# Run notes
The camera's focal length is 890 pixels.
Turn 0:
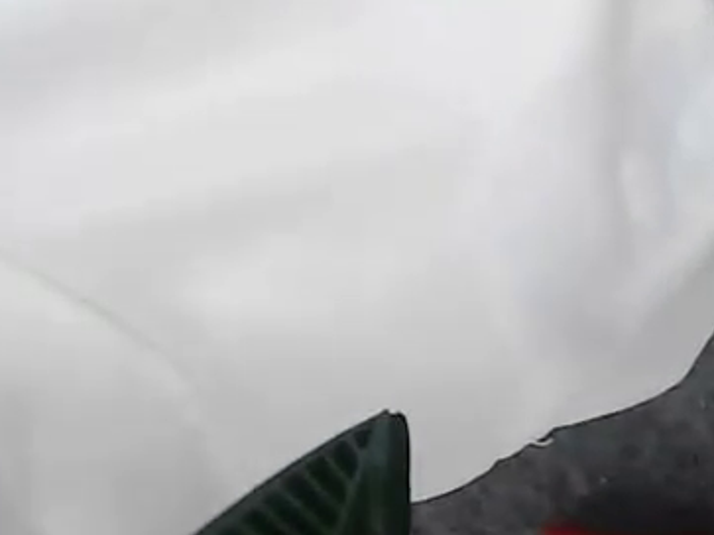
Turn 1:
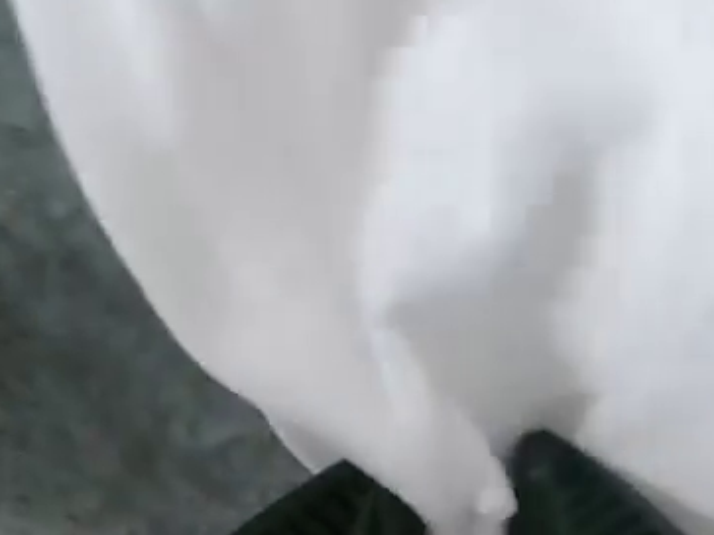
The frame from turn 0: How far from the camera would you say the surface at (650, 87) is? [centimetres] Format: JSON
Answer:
{"value_cm": 15.9}
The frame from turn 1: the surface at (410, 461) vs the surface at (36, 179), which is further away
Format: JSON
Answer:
{"value": "surface at (36, 179)"}
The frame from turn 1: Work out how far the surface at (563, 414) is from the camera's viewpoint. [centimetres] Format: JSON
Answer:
{"value_cm": 12.2}
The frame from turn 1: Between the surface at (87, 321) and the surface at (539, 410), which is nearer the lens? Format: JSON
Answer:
{"value": "surface at (539, 410)"}
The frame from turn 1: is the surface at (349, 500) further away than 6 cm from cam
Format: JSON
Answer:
{"value": true}
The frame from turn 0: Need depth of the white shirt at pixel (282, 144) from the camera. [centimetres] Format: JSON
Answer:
{"value_cm": 17.1}
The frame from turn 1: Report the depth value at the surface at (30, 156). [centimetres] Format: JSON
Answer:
{"value_cm": 15.2}
